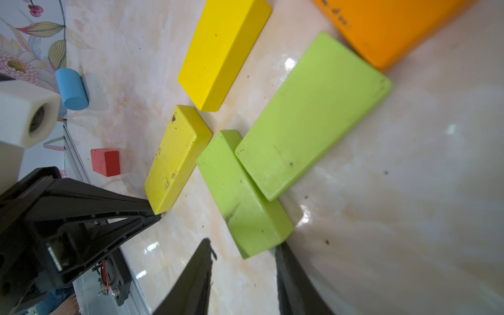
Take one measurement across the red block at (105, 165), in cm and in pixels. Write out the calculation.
Actual size: about 3.3 cm
Endpoints: (104, 148), (106, 176)
Size in pixels = sqrt((106 - 104)^2 + (176 - 148)^2) = 28 px
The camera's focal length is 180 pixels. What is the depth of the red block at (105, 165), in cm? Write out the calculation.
Distance from the camera = focal length * actual size / size in pixels = 180 * 3.3 / 28 = 21.2 cm
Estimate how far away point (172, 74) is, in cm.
14.1
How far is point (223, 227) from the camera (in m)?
0.122
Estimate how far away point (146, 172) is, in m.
0.184
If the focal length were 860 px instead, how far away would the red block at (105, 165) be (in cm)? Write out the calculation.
Distance from the camera = focal length * actual size / size in pixels = 860 * 3.3 / 28 = 101.4 cm
